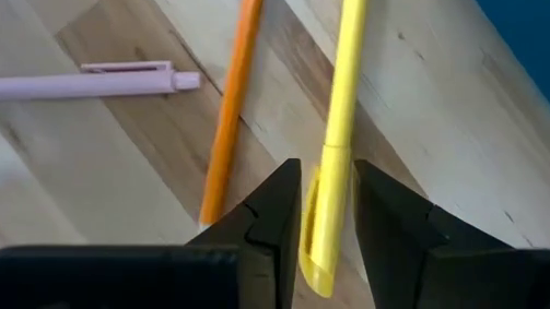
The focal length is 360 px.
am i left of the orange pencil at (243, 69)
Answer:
no
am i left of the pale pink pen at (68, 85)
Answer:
no
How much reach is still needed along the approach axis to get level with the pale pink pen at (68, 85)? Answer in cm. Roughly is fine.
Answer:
4
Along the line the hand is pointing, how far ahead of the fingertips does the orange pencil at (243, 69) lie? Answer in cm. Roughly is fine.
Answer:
5
